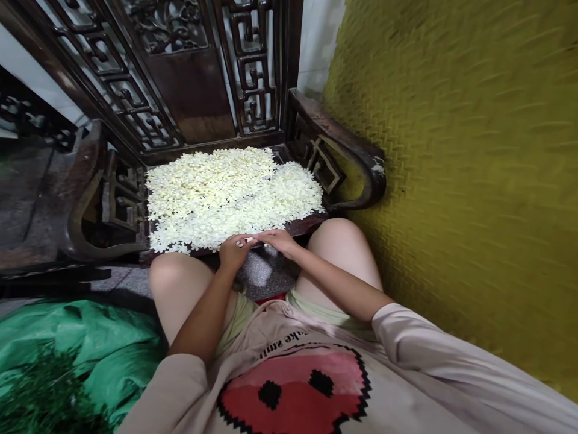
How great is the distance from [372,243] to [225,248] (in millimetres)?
371

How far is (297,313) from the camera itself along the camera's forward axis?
390 millimetres

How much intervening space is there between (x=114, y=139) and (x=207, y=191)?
33.6 cm

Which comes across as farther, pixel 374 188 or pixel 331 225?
pixel 331 225

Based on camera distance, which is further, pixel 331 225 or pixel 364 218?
pixel 364 218

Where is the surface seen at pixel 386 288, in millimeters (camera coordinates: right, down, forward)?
(236, 234, 516)

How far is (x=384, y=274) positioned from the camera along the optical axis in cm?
51.0

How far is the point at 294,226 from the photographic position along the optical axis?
1.938ft

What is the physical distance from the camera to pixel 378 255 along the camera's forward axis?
1.703ft

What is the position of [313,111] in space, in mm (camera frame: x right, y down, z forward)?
(61, -372, 525)

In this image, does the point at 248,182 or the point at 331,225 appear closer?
the point at 331,225

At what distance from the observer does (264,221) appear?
561 mm

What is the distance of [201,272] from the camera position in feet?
1.288

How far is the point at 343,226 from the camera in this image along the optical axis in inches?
18.34

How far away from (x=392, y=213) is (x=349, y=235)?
0.102 metres

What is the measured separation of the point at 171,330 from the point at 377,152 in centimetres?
60.7

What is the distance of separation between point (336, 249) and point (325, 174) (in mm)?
292

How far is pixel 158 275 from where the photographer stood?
349mm

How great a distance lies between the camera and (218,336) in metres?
0.314

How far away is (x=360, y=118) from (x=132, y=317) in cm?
86.8

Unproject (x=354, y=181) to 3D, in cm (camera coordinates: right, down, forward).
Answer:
(17.4, -12.9, 55.7)
